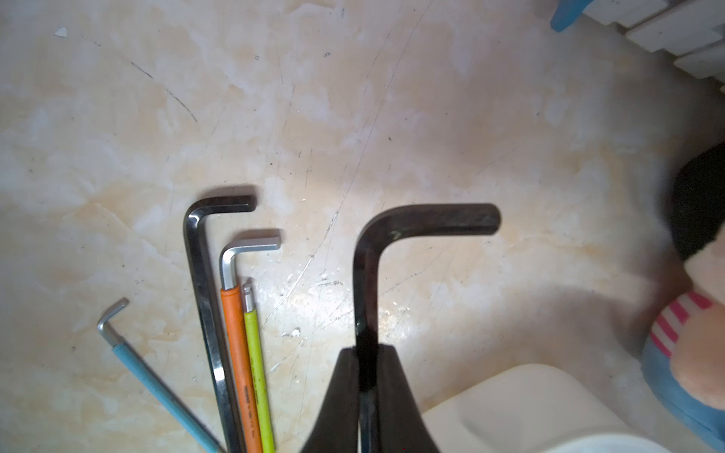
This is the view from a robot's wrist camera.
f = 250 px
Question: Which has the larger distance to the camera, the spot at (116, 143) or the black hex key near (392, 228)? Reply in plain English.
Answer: Between the black hex key near (392, 228) and the spot at (116, 143), the one that lies farther from the camera is the spot at (116, 143).

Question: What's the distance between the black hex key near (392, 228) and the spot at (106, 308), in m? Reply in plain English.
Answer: As the crow flies, the black hex key near (392, 228) to the spot at (106, 308) is 0.229 metres.

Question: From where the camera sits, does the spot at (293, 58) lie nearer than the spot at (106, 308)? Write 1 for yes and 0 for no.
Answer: 1

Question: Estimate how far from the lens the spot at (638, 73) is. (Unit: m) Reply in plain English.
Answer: The camera's distance to the spot at (638, 73) comes out to 0.150 metres.

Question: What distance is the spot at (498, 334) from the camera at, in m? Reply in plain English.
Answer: The range from the camera to the spot at (498, 334) is 0.183 metres.

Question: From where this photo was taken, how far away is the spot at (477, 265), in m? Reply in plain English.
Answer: The spot at (477, 265) has a depth from the camera of 0.173 metres.

